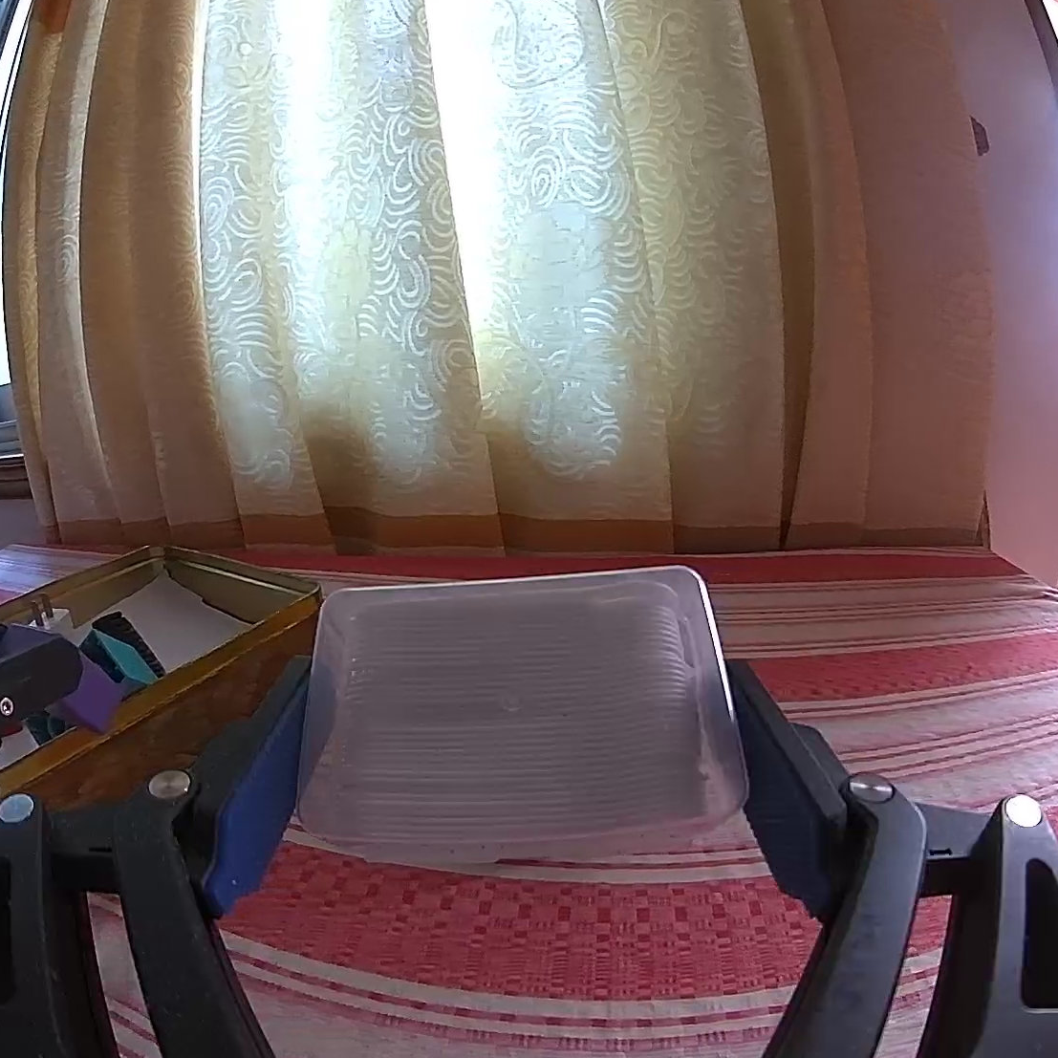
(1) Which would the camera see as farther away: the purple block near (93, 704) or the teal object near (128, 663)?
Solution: The teal object.
